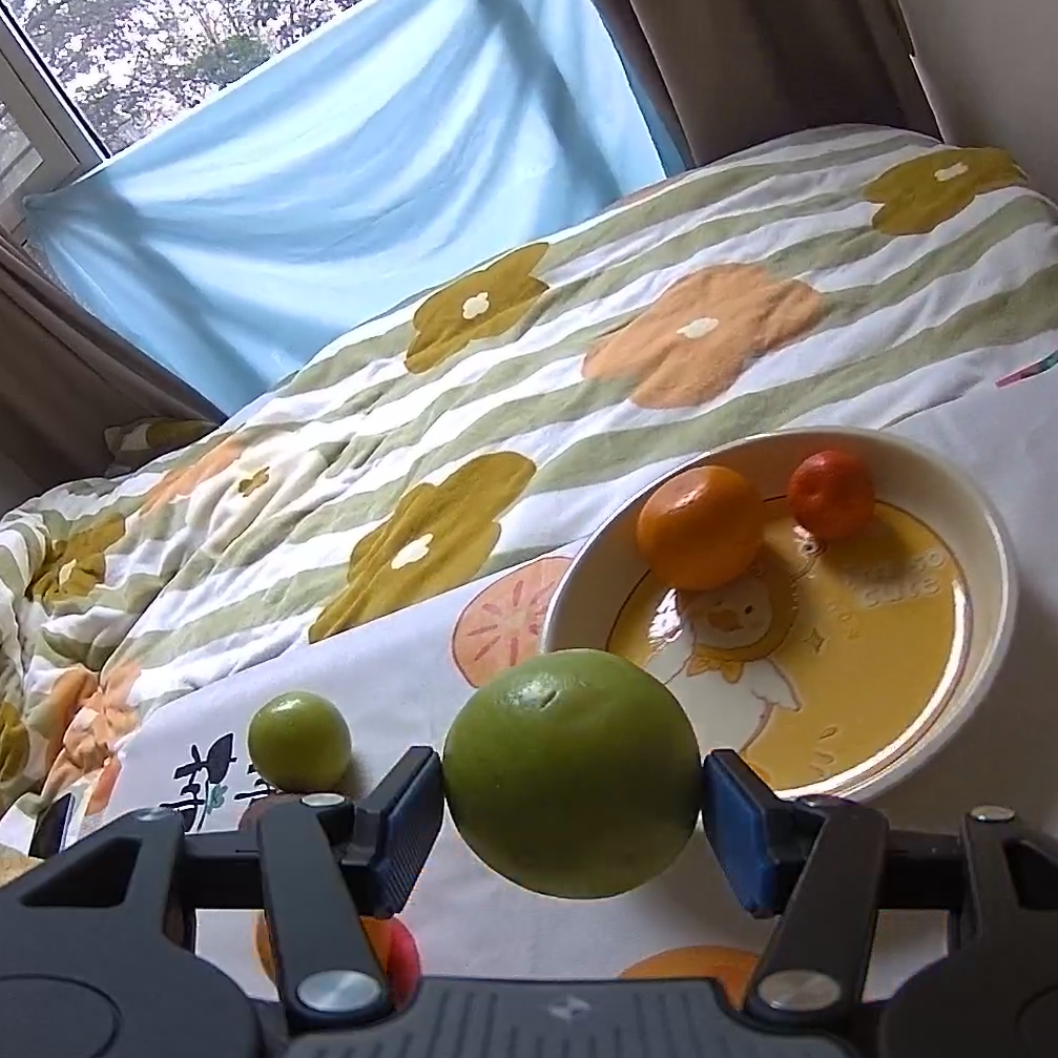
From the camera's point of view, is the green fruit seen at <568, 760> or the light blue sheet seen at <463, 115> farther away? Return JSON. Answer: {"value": "light blue sheet"}
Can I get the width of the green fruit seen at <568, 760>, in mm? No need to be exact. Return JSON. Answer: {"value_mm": 45}
